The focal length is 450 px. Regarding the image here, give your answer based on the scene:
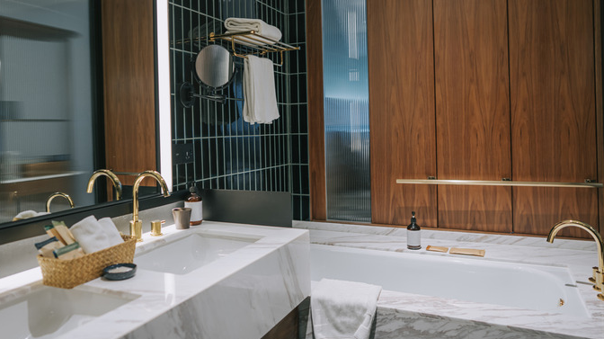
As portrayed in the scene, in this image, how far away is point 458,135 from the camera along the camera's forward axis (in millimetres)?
2791

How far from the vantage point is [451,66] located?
277 cm

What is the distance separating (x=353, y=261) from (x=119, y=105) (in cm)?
161

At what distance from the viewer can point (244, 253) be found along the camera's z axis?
4.84 feet

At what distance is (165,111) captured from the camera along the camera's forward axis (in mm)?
2019

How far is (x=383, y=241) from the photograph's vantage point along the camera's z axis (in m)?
2.80

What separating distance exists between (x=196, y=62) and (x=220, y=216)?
0.77m

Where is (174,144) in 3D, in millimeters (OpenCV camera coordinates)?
(-595, -118, 2066)

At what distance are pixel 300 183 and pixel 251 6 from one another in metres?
1.27

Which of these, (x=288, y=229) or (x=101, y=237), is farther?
(x=288, y=229)

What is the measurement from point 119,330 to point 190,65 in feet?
4.99

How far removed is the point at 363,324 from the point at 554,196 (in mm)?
1554

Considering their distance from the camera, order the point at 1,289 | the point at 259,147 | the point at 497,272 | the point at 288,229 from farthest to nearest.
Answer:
the point at 259,147 > the point at 497,272 > the point at 288,229 > the point at 1,289

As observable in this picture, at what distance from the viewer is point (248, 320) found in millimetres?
1352

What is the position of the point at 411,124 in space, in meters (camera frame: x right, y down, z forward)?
(0.70, -0.29, 2.89)

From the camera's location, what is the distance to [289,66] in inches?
127

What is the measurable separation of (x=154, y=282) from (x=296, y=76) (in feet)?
7.40

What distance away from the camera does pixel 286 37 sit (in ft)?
10.5

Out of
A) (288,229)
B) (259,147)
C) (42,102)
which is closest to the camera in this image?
(42,102)

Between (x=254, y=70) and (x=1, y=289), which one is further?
(x=254, y=70)

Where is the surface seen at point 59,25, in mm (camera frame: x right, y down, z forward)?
(-781, -464, 1406)

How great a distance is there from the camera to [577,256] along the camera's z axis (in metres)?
2.41

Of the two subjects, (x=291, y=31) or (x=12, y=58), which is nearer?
(x=12, y=58)
